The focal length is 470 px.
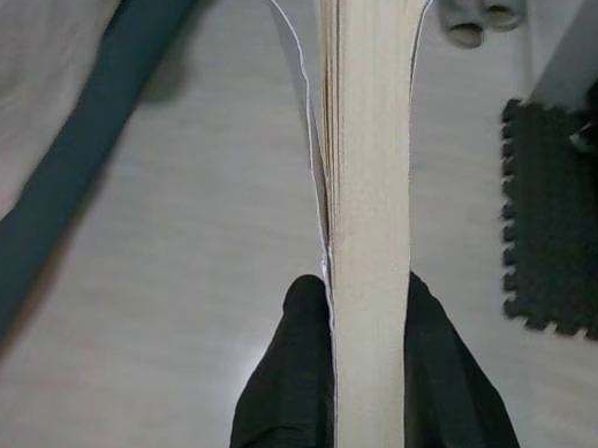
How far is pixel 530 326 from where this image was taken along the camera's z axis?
2.866 feet

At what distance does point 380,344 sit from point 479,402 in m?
0.018

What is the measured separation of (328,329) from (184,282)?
875 mm

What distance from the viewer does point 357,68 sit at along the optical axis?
96mm

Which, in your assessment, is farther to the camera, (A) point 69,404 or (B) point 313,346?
(A) point 69,404

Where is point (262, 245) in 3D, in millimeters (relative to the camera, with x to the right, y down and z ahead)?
(-74, 45, 961)

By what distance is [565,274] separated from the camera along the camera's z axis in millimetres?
900

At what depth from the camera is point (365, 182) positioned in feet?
0.297

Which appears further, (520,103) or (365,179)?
(520,103)

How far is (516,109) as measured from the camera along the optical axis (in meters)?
1.168

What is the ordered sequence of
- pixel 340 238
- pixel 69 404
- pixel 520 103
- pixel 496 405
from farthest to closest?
pixel 520 103 > pixel 69 404 > pixel 340 238 > pixel 496 405

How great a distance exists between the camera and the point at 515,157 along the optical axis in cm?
108.2

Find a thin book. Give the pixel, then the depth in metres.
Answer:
[368, 192], 0.090 metres

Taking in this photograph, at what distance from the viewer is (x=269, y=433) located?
0.197 feet

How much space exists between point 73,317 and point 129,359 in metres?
0.139

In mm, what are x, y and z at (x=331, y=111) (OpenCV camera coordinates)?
(7, -23, 95)

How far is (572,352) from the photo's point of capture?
86.1 cm
